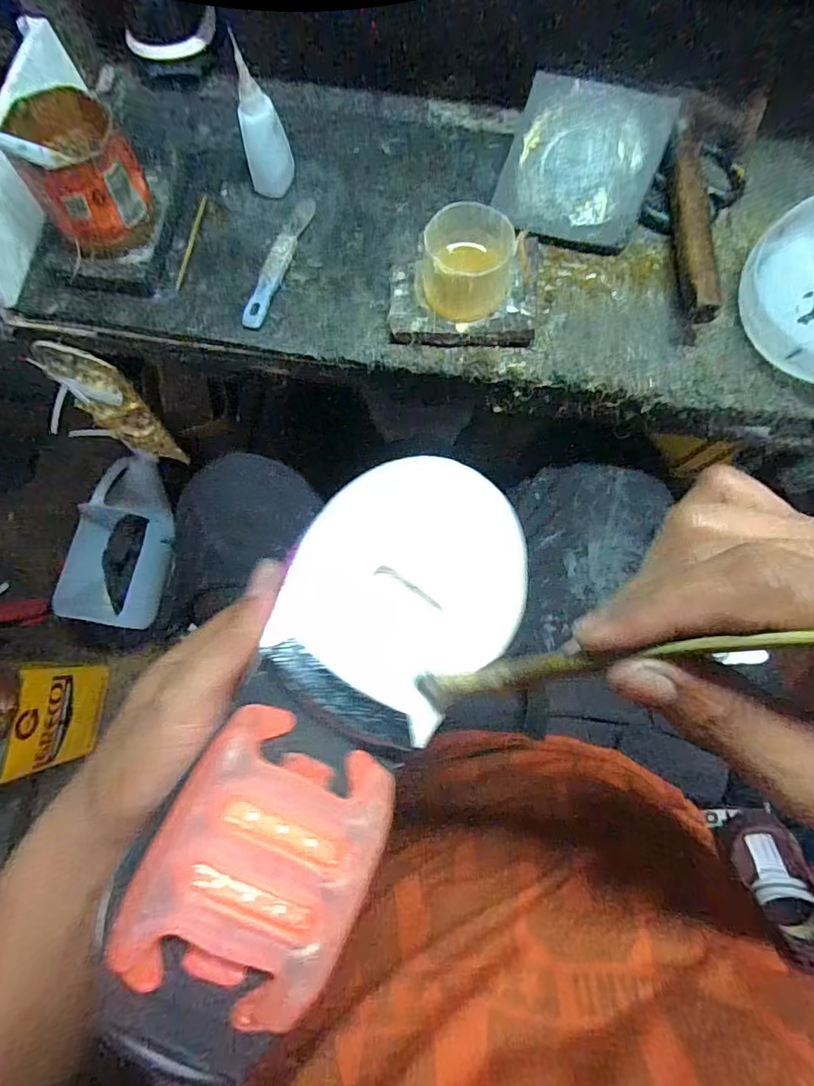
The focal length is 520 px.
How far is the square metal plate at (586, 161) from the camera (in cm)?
42.1
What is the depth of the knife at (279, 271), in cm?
44.0
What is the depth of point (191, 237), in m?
0.449
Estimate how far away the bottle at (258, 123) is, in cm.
41.6
